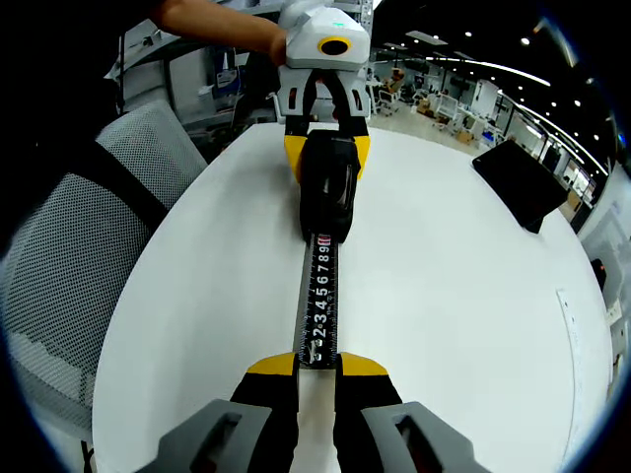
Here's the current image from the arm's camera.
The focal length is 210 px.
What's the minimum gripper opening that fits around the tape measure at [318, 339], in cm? approximately 2.0cm
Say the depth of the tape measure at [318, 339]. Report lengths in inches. approximately 4.7in
